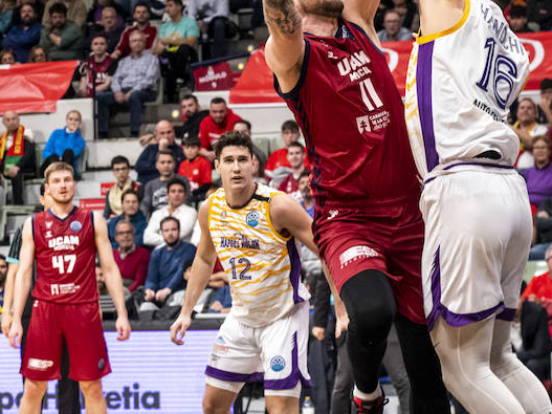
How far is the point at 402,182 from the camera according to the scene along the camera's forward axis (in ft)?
22.1

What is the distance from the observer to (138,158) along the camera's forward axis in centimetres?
2005

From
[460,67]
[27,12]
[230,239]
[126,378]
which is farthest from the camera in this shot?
[27,12]

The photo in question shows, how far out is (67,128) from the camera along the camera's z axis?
21.1 meters

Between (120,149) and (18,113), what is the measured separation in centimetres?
143

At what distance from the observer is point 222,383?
31.5ft

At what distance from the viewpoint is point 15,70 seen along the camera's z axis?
2209cm

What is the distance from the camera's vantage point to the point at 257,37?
22.5m

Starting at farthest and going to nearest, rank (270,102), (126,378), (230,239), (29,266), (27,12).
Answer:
(27,12)
(270,102)
(126,378)
(29,266)
(230,239)

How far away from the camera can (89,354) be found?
13.1 metres

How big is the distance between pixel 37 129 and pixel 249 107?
3.24m

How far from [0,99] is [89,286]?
9.15 meters

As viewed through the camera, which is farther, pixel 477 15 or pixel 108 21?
pixel 108 21

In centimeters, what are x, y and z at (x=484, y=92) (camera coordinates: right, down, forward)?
(82, -45, 657)

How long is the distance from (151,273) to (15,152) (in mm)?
4458

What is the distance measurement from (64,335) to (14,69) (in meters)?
9.50

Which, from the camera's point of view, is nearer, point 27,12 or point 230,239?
point 230,239

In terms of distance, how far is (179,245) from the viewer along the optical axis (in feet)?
56.3

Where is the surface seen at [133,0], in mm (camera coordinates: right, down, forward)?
(-1972, -2858, 23298)

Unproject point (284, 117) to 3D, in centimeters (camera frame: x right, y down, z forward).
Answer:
(10, -104, 1966)

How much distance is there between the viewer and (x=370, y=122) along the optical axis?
22.0ft

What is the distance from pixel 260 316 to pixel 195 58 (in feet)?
39.8

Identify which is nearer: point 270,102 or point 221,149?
point 221,149
